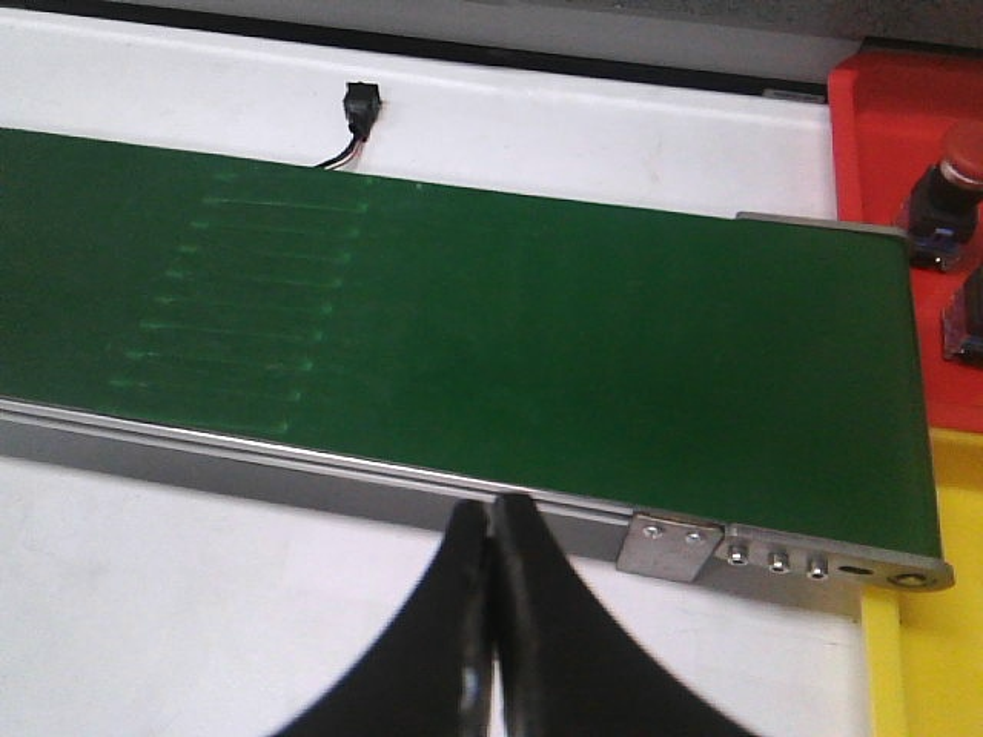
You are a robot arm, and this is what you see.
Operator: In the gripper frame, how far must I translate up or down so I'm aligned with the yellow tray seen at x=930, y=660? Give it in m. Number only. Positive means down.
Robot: 0.159
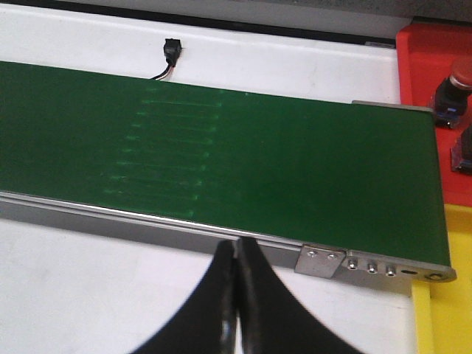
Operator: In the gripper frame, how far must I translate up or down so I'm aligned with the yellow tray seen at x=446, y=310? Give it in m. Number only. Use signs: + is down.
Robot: 0.155
